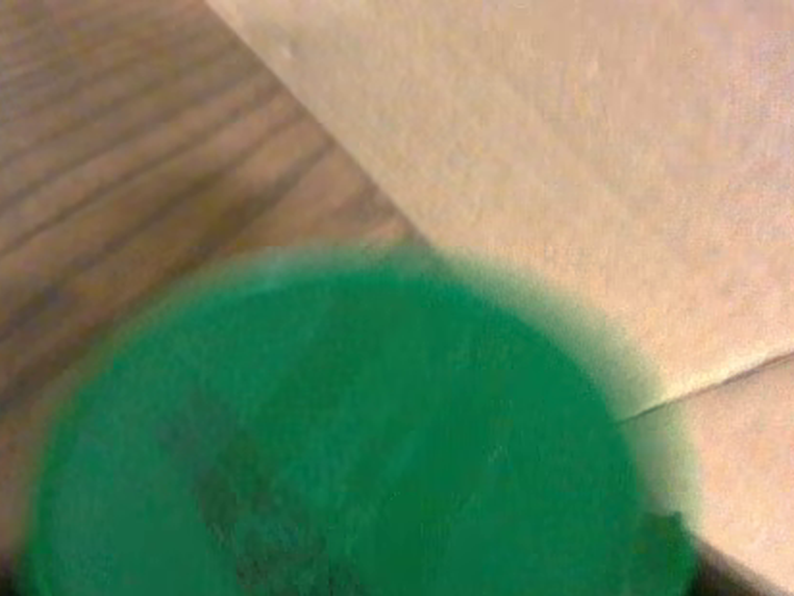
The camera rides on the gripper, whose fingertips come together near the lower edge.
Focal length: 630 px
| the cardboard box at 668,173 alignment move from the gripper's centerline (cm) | right: 6.8 and up: 4.9 |
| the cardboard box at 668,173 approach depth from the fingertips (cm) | 6.6 |
